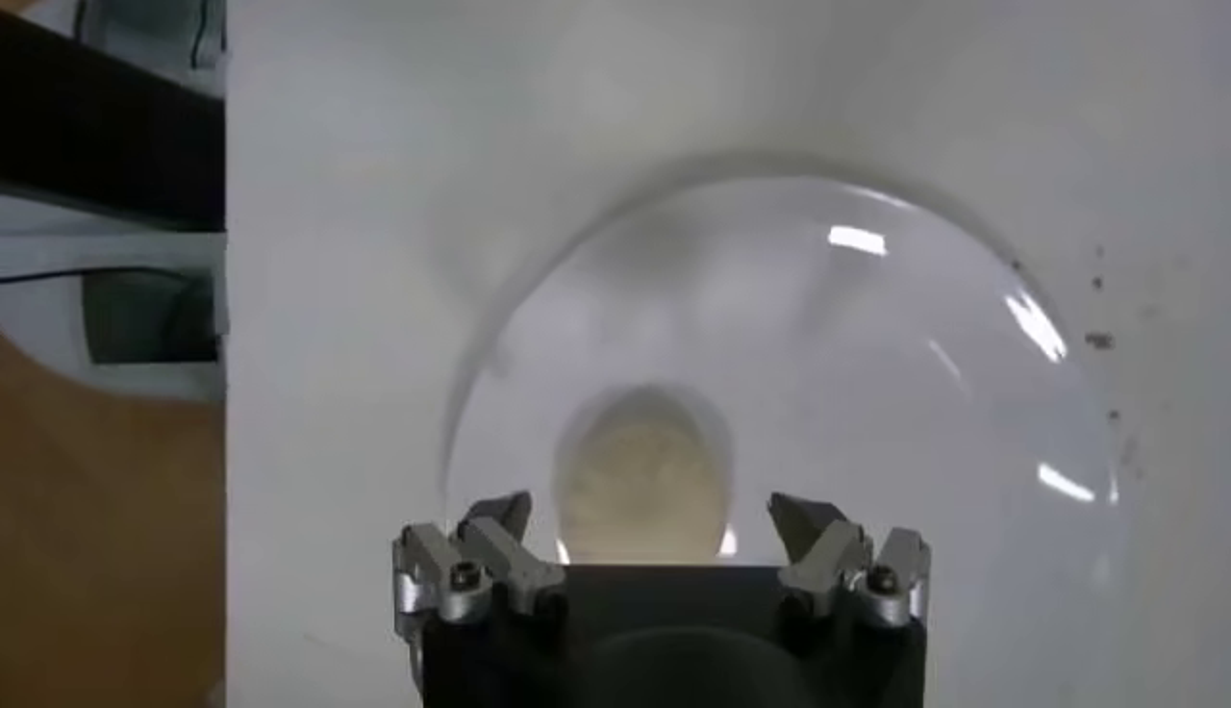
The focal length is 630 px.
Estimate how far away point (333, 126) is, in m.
0.32
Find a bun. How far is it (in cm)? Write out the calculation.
Position in the image: (643, 478)
Edge pixels: (560, 490), (724, 490)
Span in pixels = 724 - 560 = 164 px
Real span ~ 7.9 cm
Distance from the camera = focal length * real span / span in pixels = 630 * 7.9 / 164 = 30.3 cm
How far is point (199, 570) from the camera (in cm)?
102.5
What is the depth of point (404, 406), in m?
0.31
